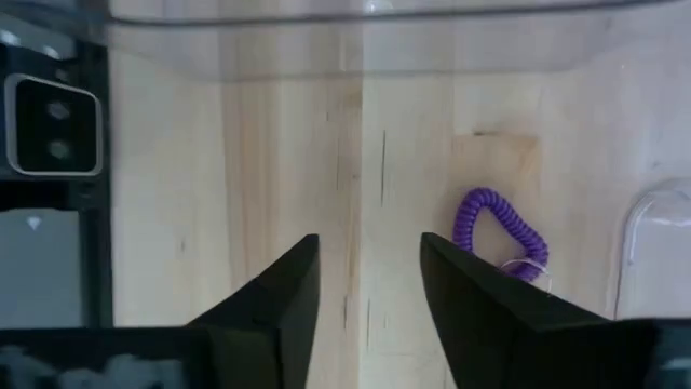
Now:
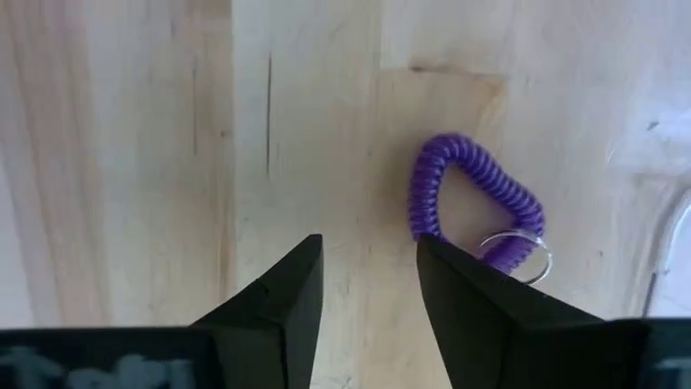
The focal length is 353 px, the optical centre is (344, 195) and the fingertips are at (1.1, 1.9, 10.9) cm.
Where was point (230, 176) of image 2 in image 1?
[358, 204]
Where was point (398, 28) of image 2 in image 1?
[465, 109]
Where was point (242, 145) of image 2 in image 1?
[365, 184]
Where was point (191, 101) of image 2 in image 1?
[336, 156]
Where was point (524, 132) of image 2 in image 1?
[553, 174]
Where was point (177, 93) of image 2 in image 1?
[327, 153]
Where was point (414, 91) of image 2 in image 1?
[476, 149]
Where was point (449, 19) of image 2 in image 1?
[498, 101]
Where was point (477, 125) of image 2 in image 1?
[520, 171]
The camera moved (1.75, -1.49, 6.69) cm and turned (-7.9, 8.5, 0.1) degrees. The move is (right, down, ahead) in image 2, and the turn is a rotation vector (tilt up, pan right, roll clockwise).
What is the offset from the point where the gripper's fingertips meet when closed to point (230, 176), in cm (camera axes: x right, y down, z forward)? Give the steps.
Same point in image 1: (358, 204)
Lens distortion: small
Corrected for the turn = (358, 204) rotated by (7.9, -8.5, -0.1) degrees = (305, 155)
Shift in x = 305 - 230 = 75 px
Pixels from centre = 305 - 344 = -39 px
Depth = (focal length * move right - pixels from centre * move ahead) / shift = (353 * 1.75 - (-39) * 6.69) / 75 = (617.75 - (-260.91)) / 75 = 878.66 / 75 = 11.7 cm
Right of the camera = (x - centre x) * depth / focal length = (230 - 344) * 11.7 / 353 = -3.8 cm
Down from the camera = (y - centre y) * depth / focal length = (176 - 195) * 11.7 / 353 = -0.6 cm
From the fingertips = (right, down, depth) - fingertips = (-3.8, -0.6, 11.7) - (1.1, 1.9, 10.9) = (-4.9, -2.5, 0.8) cm
Between the fingers? no
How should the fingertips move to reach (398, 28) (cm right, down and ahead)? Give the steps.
Same point in image 1: (465, 109)
Lens distortion: small
Corrected for the turn = (465, 109) rotated by (7.9, -8.5, -0.1) degrees = (413, 60)
Shift in y = 60 - 28 = 32 px
Pixels from centre = 60 - 195 = -135 px
Depth = (focal length * move down - pixels from centre * move ahead) / shift = (353 * (-1.49) - (-135) * 6.69) / 32 = (-525.97 - (-903.15)) / 32 = 377.18 / 32 = 11.8 cm
Right of the camera = (x - centre x) * depth / focal length = (398 - 344) * 11.8 / 353 = 1.8 cm
Down from the camera = (y - centre y) * depth / focal length = (28 - 195) * 11.8 / 353 = -5.6 cm
From the fingertips = (right, down, depth) - fingertips = (1.8, -5.6, 11.8) - (1.1, 1.9, 10.9) = (0.7, -7.5, 0.9) cm
Between the fingers? no
